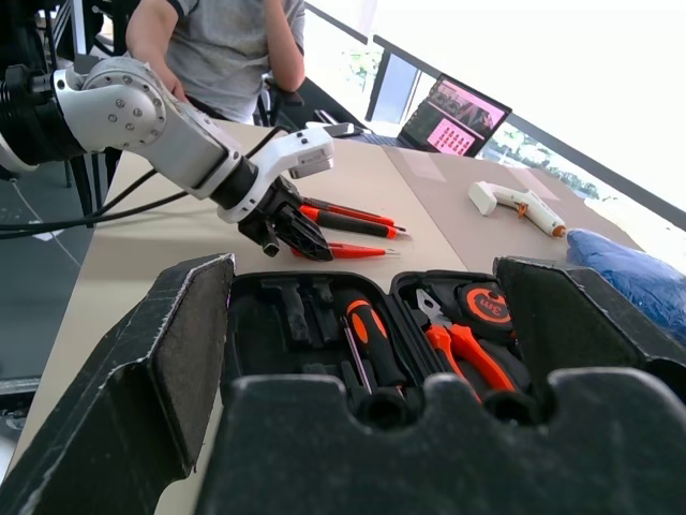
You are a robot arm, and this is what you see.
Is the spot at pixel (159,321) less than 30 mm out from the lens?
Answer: no
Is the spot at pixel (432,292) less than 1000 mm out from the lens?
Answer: yes
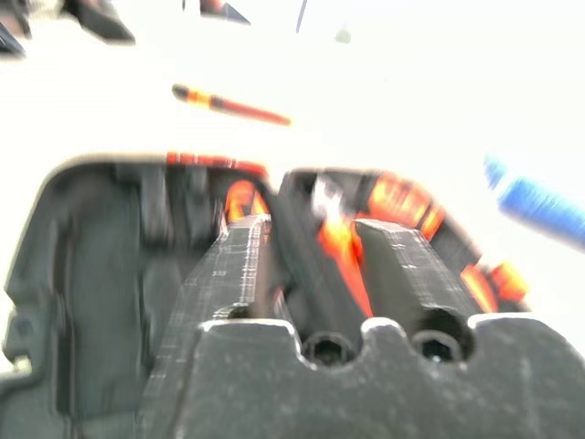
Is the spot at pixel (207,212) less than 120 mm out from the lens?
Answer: no
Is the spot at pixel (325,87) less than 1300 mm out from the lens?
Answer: yes
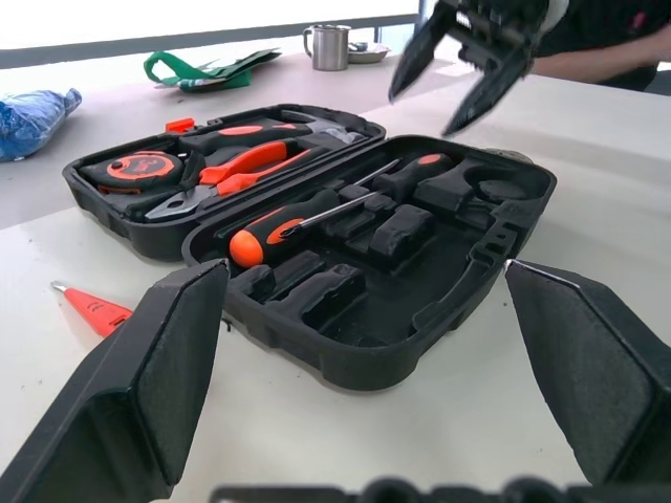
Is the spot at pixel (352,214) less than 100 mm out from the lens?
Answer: no
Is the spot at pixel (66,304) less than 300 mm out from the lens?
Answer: yes
